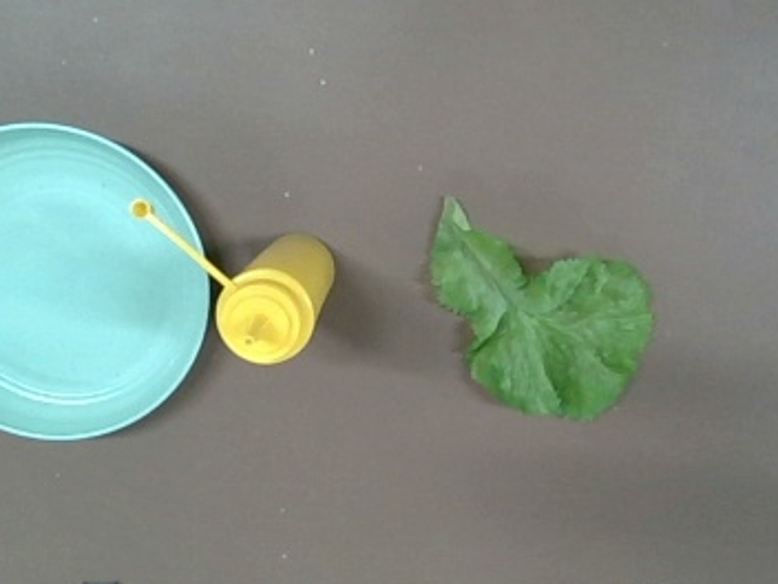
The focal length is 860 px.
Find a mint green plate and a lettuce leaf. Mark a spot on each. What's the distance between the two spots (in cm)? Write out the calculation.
Mint green plate: pixel (43, 306), depth ≈ 54.7 cm
Lettuce leaf: pixel (562, 332), depth ≈ 55.6 cm
Difference across the image ≈ 33.4 cm
Depth difference = 55.6 - 54.7 = 0.9 cm
Total distance = √(difference across the image² + depth difference²) = √(33.4² + 0.9²) = 33.4 cm
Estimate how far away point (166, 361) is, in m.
0.547
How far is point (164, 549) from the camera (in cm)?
58.9
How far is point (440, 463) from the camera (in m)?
0.583
